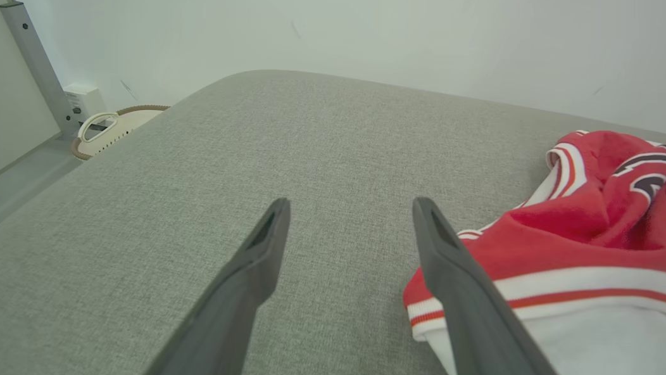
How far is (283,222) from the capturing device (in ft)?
0.32

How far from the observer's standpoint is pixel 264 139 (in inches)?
11.11

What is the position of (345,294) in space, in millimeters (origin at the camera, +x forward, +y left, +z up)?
(173, -7, -59)

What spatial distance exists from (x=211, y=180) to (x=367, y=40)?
43.4 centimetres

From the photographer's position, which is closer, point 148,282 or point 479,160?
point 148,282

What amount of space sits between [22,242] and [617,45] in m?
0.76

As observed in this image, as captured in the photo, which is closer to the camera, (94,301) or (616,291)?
(616,291)

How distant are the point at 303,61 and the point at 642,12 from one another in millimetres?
563

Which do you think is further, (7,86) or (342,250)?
(7,86)

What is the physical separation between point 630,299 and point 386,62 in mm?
526

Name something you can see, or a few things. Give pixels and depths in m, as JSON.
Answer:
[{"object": "white striped hem", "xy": [575, 286], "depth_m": 0.118}]

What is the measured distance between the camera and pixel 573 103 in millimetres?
524

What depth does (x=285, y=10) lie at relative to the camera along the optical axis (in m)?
0.56

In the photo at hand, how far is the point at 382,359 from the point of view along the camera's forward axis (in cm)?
15.1

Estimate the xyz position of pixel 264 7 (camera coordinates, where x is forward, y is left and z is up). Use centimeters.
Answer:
(56.2, 12.6, 33.3)

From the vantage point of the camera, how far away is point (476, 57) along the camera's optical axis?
20.52 inches

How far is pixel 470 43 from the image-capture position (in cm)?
51.1

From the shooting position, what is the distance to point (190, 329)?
0.209ft
